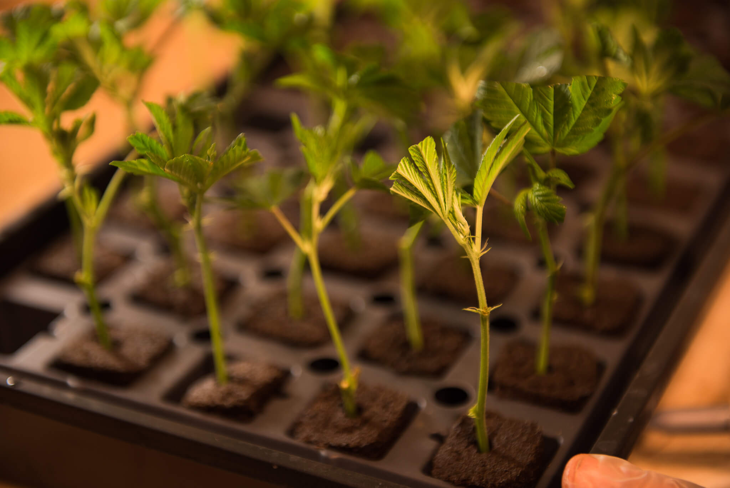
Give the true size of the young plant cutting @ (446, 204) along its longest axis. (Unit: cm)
About 10.9 cm.
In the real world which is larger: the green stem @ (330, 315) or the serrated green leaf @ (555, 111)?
Larger one: the green stem.
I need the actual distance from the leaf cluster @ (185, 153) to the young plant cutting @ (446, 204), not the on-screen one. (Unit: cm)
That's roughly 10.3 cm.
